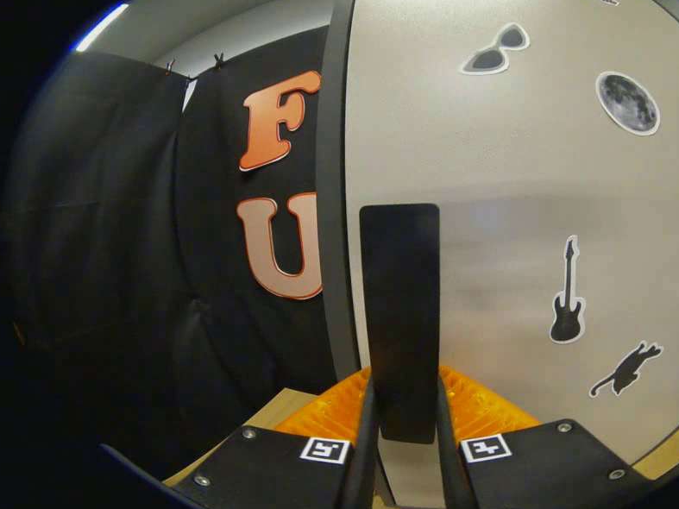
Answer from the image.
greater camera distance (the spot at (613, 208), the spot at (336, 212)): The spot at (336, 212).
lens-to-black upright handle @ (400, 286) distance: 99 mm.
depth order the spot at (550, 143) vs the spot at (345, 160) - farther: The spot at (345, 160).
